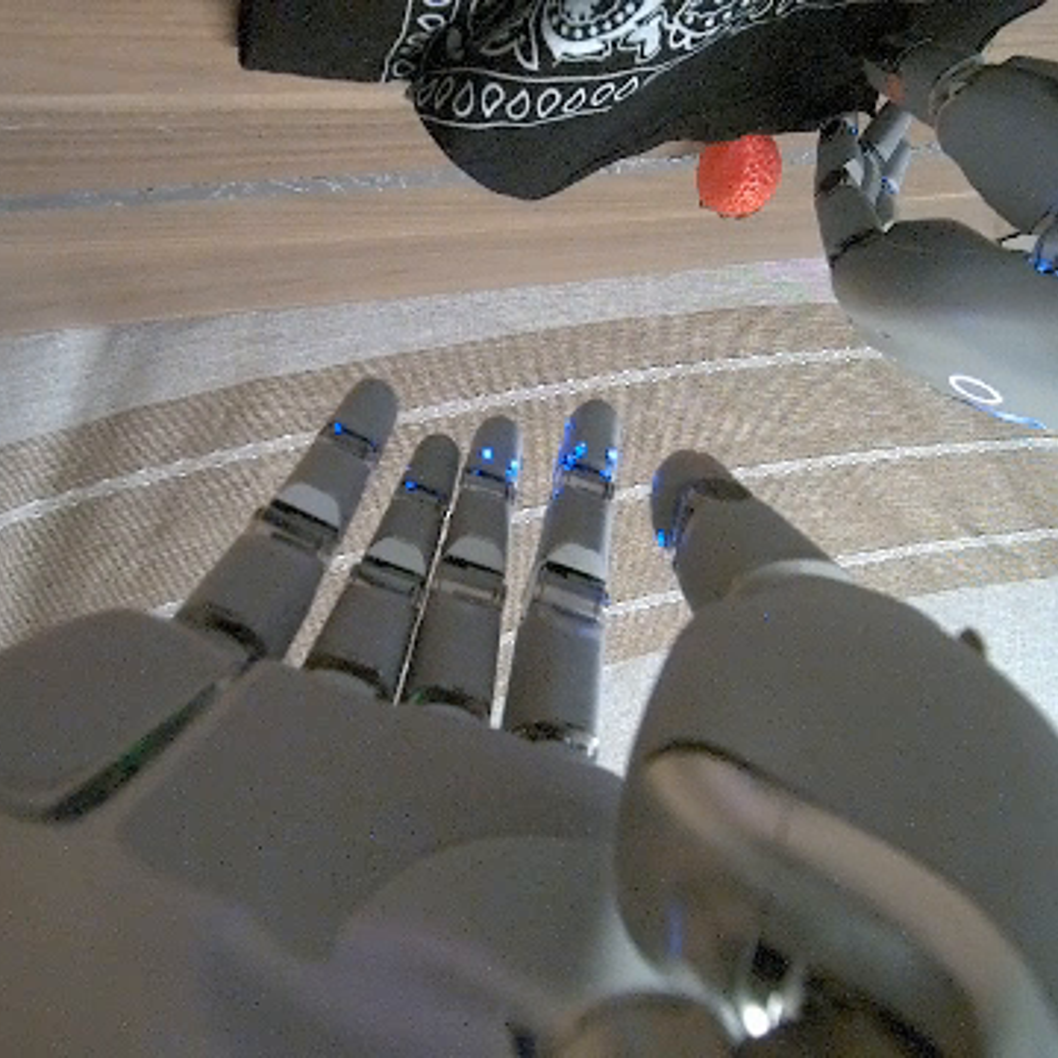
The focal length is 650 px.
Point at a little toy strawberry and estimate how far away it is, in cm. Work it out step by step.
Position in the image: (736, 177)
Edges: (697, 176), (780, 176)
Span in the image = 780 - 697 = 83 px
True span ≈ 4.2 cm
Distance from the camera = focal length × true span / span in the image = 650 × 4.2 / 83 = 32.9 cm
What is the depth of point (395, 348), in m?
0.616
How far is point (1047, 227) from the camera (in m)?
0.219
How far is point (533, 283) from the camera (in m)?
0.625
